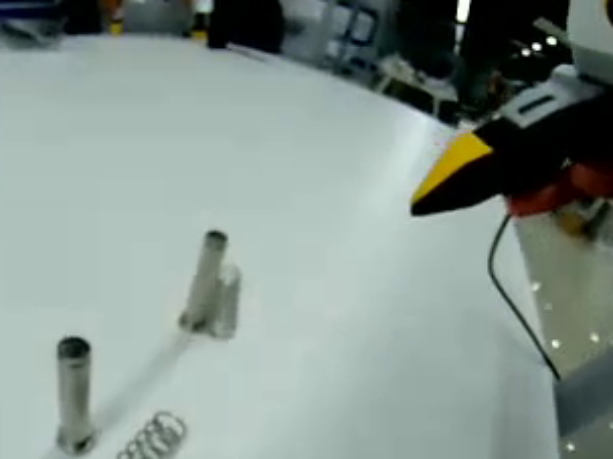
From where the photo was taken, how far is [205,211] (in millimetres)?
337

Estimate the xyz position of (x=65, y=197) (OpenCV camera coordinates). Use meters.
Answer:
(-0.179, -0.029, 0.287)

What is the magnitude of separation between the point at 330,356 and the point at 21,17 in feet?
8.224

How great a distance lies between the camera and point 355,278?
330mm

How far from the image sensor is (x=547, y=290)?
8.763 ft

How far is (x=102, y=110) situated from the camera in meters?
0.482

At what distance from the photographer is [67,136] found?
1.266 feet

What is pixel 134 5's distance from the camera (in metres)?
1.250

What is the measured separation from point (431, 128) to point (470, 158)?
46.37 inches

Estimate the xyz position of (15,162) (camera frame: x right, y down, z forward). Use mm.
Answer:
(-247, -67, 309)

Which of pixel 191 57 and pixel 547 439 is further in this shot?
pixel 191 57

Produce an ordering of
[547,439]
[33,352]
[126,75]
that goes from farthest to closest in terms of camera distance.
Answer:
[126,75]
[547,439]
[33,352]

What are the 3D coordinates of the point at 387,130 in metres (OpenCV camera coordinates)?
(0.188, -0.224, 0.947)

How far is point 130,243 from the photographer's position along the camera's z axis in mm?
267

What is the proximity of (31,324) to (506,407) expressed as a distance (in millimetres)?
305

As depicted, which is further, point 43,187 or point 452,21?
point 452,21

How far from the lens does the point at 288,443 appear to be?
0.180m

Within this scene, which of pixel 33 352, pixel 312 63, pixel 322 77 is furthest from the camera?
pixel 312 63

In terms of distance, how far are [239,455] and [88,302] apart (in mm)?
117

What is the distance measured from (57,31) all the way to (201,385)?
3.103 ft

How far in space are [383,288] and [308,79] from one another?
1070 mm

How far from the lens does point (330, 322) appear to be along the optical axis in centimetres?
27.0

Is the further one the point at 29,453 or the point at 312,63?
the point at 312,63
